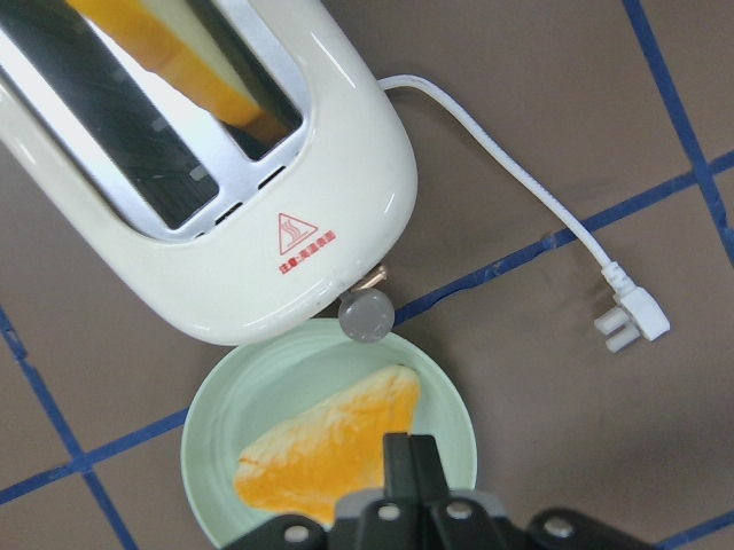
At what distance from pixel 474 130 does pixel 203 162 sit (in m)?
0.20

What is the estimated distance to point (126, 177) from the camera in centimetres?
20.9

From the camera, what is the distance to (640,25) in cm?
33.6

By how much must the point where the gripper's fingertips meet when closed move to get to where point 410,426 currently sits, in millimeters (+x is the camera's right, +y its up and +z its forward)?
(15, -42, 189)

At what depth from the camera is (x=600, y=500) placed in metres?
0.38

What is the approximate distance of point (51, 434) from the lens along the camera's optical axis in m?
0.39

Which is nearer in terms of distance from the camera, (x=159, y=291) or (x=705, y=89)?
(x=159, y=291)

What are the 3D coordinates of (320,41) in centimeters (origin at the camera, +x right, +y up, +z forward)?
(-1.8, 8.6, 19.6)

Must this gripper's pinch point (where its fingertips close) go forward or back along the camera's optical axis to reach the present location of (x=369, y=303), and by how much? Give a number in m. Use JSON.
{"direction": "forward", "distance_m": 0.068}

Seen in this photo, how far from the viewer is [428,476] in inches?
5.16

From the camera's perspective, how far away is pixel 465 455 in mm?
359

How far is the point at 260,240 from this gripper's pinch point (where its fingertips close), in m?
0.10

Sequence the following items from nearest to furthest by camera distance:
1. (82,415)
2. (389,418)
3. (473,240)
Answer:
(389,418), (473,240), (82,415)

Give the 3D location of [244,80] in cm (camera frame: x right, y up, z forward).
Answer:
(-4.9, 7.7, 21.0)

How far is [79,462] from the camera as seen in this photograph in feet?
1.28

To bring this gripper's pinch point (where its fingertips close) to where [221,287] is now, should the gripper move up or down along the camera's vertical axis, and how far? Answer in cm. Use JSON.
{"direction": "up", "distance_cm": 5.3}

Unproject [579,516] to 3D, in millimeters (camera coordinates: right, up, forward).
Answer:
(43, -49, 108)

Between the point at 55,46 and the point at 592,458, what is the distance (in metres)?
0.40

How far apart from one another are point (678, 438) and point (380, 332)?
0.886 feet

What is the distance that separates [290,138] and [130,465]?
1.004ft

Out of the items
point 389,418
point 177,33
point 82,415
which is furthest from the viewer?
point 82,415

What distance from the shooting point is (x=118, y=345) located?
1.242 ft

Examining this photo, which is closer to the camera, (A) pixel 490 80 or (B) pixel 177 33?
(B) pixel 177 33

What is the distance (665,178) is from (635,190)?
0.02 meters

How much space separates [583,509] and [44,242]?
1.395 ft

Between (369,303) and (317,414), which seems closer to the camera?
(369,303)

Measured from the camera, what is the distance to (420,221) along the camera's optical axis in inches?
14.10
